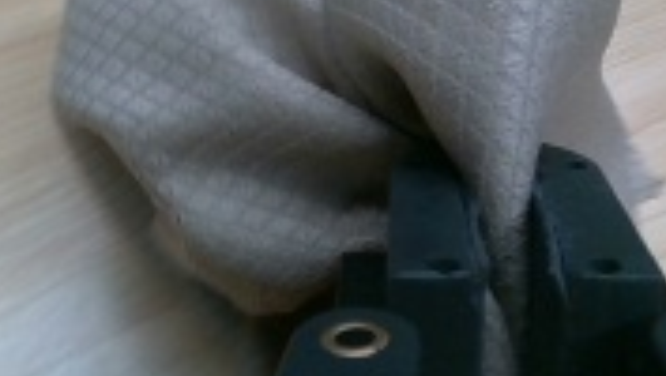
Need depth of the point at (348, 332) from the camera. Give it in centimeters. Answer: about 7.4 centimeters
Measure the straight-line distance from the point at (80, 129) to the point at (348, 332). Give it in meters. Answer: about 0.100 meters
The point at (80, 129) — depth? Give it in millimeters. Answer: about 159 millimeters
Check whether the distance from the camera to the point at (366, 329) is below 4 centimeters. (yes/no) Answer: no
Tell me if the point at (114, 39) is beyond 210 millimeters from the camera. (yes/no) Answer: no
